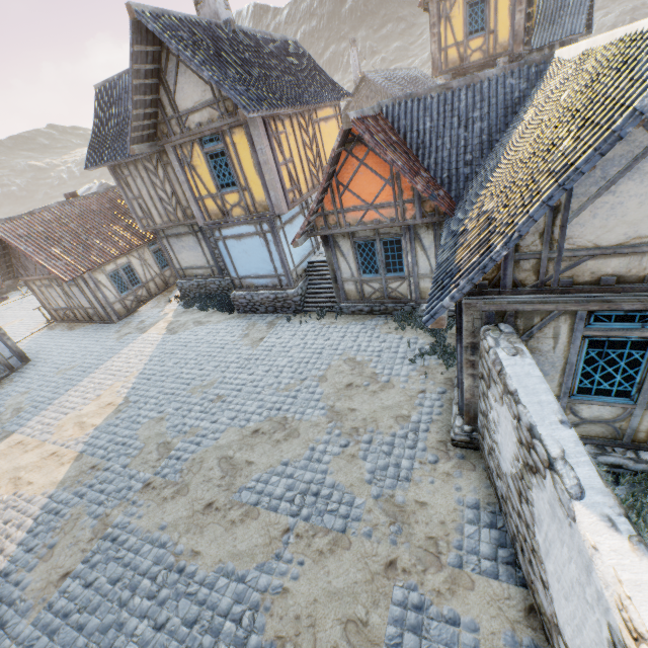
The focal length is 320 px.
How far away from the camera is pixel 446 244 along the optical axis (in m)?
6.81

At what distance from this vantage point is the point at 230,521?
6680 mm

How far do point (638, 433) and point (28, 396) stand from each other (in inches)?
739

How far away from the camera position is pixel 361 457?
722cm

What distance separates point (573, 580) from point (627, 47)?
596cm

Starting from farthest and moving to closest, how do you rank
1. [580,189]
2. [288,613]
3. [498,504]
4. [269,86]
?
[269,86] → [498,504] → [288,613] → [580,189]

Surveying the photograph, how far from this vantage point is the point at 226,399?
9977 mm

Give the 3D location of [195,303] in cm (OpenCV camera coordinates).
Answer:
(-676, -110, 1711)

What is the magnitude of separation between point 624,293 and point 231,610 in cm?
779

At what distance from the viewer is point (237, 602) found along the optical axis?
17.9 feet

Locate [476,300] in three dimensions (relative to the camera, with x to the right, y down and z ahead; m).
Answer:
(2.47, -0.39, 5.25)

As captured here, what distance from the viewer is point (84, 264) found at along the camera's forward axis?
16031 millimetres

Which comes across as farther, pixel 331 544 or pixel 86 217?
pixel 86 217

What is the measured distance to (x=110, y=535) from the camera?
707cm

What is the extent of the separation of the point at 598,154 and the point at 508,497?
4.72 meters

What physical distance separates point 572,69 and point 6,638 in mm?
14398

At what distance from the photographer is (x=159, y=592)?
5.88 meters

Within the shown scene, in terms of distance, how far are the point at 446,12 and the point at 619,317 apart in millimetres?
18566

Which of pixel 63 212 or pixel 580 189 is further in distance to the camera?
pixel 63 212

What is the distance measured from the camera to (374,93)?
27.5 m

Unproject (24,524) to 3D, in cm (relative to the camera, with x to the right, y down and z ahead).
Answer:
(-722, 485, 782)

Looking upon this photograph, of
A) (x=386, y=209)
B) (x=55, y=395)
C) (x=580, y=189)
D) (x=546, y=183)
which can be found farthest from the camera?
(x=55, y=395)
